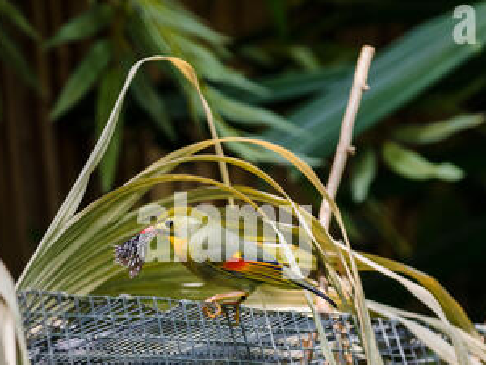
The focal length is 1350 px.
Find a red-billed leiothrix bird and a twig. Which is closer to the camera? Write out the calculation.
Red-billed leiothrix bird: at (213, 257), depth ≈ 94.7 cm
Twig: at (344, 146), depth ≈ 105.7 cm
Compare the depths: 94.7 < 105.7
Closer: red-billed leiothrix bird
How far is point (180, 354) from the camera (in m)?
0.924
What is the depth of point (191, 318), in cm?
93.6
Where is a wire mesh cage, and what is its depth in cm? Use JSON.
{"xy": [207, 362], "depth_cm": 94.2}
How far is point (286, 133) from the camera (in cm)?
154.1
